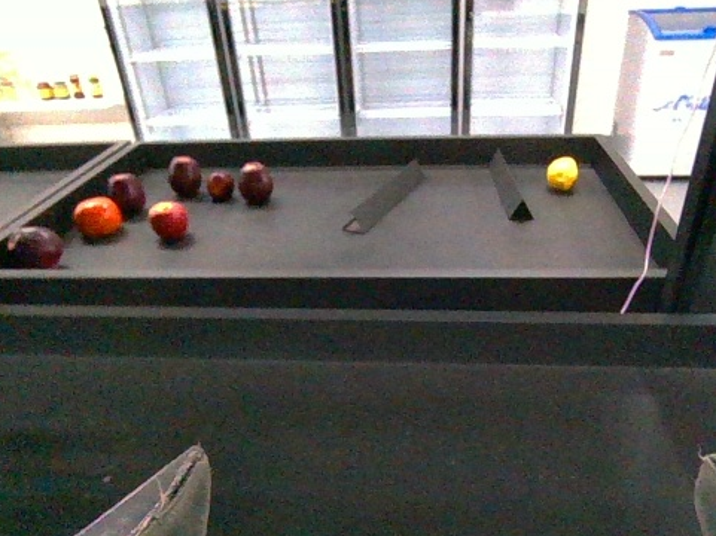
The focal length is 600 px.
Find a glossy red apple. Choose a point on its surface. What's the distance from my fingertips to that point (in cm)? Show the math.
Where the fingertips would meet: pixel (449, 473), depth ≈ 10.0 cm
Glossy red apple: pixel (256, 185), depth ≈ 131.9 cm
Forward = object depth − fingertip depth = 131.9 − 10.0 = 121.9 cm
Right of the fingertips ≈ -33.5 cm
Down from the fingertips ≈ -36.9 cm
Distance = √(forward² + right² + down²) = √(121.9² + (-33.5)² + (-36.9)²) = 131.7 cm
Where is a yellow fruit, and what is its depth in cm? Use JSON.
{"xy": [563, 170], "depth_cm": 133.1}
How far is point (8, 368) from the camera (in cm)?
81.6
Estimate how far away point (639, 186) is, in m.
1.203
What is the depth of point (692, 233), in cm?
78.4
